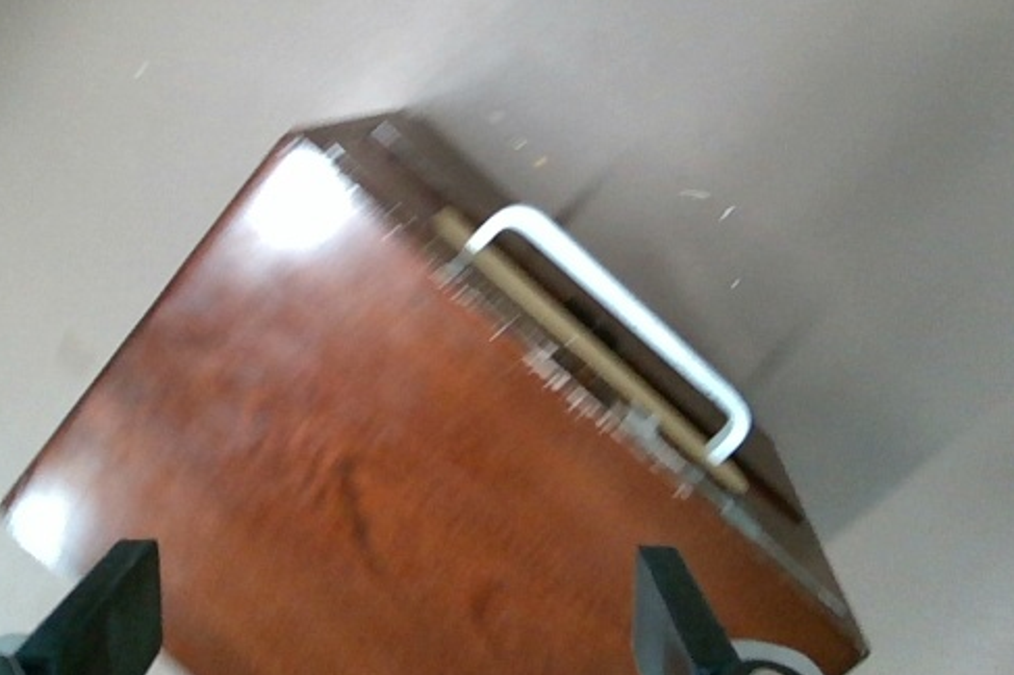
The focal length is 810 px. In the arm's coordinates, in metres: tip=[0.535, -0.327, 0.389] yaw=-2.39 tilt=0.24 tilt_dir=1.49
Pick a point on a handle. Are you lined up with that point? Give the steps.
Handle: at (523, 219)
Where the gripper would land: (521, 254)
Error right in the image ≈ 0.003 m
Error up in the image ≈ 0.023 m
Image right, in the arm's axes = (cos(yaw), sin(yaw)) = (cos(-2.39), sin(-2.39)) = (-0.731, -0.683)
Image up, in the arm's axes = (-sin(yaw), cos(yaw)) = (0.683, -0.731)
Move = error right × image right + error up × image up = 0.003 × (-0.731, -0.683) + 0.023 × (0.683, -0.731) = (0.014, -0.019) m
Goal = tip + move = (0.535, -0.327) + (0.014, -0.019) = (0.549, -0.346) m
Length of the move = √(0.014² + (-0.019)²) = 0.024 m
Lined up (within 0.02 m)? 0.024 ≥ 0.02, so no
